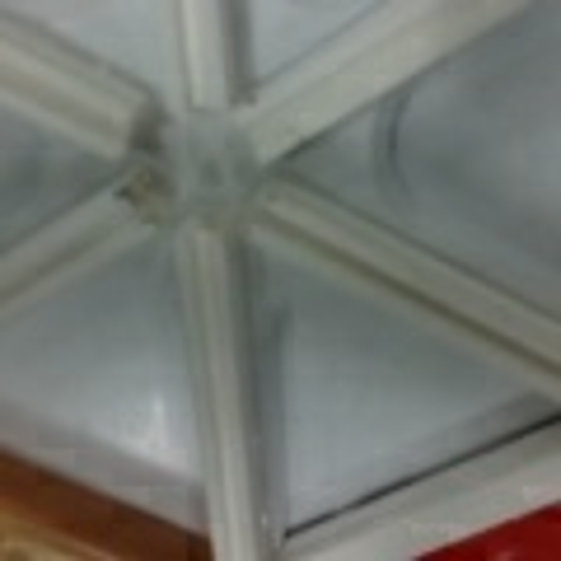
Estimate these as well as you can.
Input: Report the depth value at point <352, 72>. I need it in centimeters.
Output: Looks like 9 centimeters.
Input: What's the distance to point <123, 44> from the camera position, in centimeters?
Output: Approximately 10 centimeters.
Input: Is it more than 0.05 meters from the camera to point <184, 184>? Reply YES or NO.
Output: YES
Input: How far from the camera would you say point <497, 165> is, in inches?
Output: Depth: 4 inches.
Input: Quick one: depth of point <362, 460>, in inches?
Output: Roughly 5 inches from the viewpoint.
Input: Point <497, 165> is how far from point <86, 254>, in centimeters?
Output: ~7 centimeters
